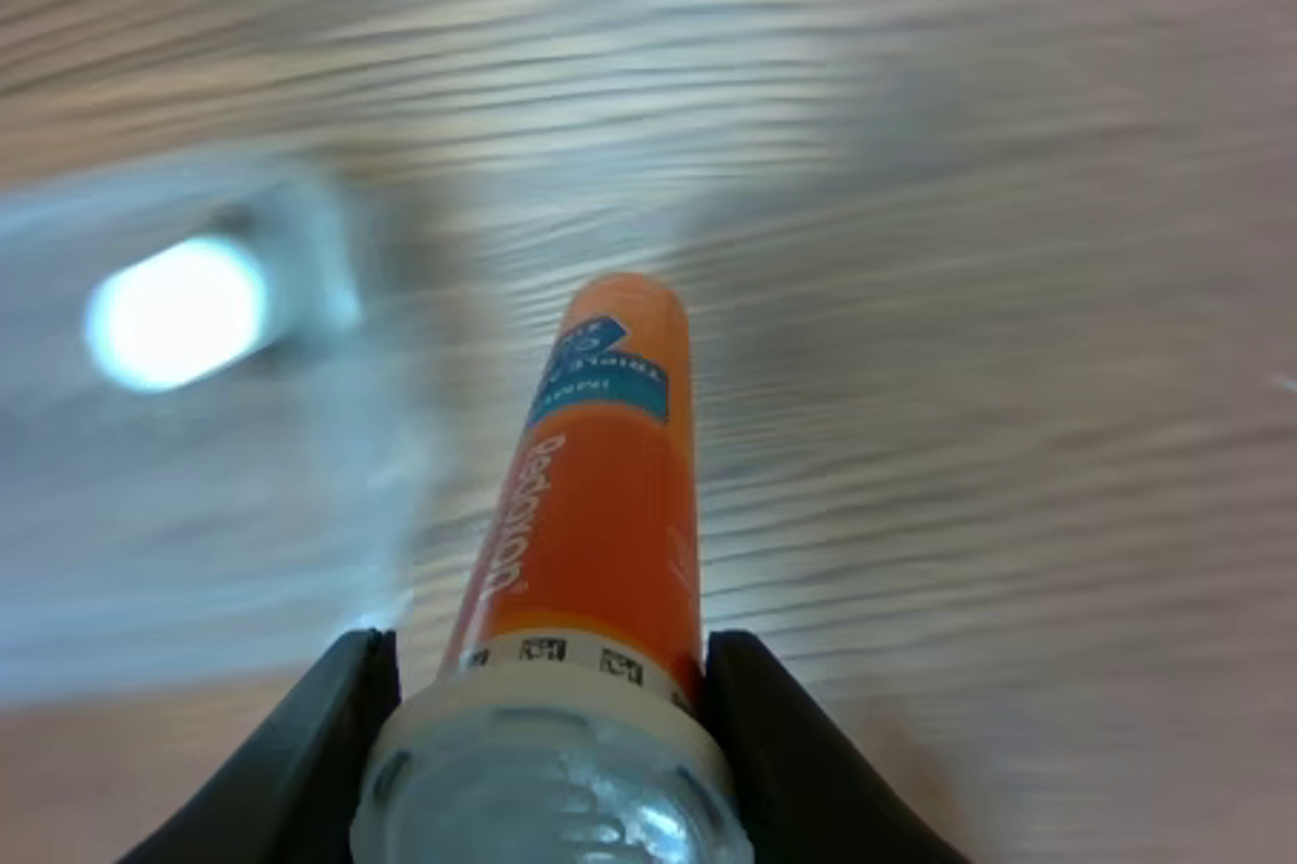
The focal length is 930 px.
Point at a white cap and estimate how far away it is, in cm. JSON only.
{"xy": [540, 767], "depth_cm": 7.2}
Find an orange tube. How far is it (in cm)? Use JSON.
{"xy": [581, 595], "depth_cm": 8.7}
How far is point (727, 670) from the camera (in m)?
0.082
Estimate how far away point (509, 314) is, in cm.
32.5
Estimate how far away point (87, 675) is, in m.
0.383
